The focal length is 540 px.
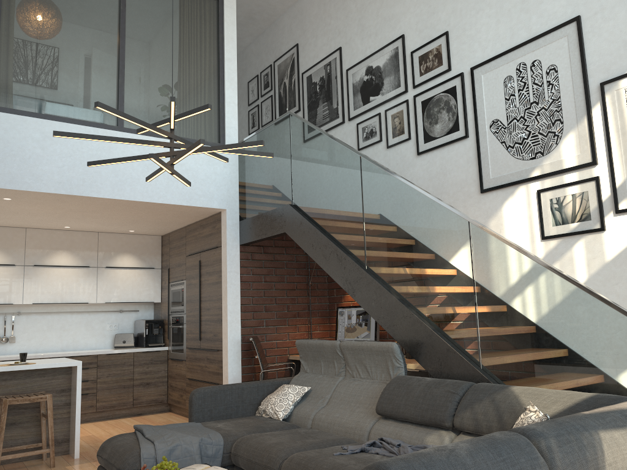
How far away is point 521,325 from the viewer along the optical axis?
317 centimetres

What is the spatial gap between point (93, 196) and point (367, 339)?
3123 mm

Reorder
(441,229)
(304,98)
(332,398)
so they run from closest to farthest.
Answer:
1. (441,229)
2. (332,398)
3. (304,98)

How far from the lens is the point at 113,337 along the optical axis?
7.47m

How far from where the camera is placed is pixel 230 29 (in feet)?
21.1

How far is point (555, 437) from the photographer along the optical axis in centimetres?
188

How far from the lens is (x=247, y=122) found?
8.72 meters

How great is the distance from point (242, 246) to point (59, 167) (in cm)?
203

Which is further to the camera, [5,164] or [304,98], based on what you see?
[304,98]

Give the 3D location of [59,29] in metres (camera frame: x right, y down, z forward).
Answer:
(-2.50, -2.02, 5.34)

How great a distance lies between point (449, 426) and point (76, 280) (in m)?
5.52

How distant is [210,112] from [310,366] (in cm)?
316

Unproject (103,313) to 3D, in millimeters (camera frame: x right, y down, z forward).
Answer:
(-2873, 1070, 7440)

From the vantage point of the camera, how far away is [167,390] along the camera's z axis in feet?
23.7

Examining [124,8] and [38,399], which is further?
[124,8]

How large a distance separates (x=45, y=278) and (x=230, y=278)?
258 cm

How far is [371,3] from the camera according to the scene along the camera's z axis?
631 centimetres

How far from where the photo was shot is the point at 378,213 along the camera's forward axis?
4.27 meters

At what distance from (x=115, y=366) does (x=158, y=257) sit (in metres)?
1.60

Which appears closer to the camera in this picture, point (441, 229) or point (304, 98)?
point (441, 229)

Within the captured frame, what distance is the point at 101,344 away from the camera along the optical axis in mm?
7367

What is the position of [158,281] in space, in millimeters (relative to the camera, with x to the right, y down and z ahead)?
(-2169, 657, 7619)

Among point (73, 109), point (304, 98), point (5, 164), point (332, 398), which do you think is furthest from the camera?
point (304, 98)
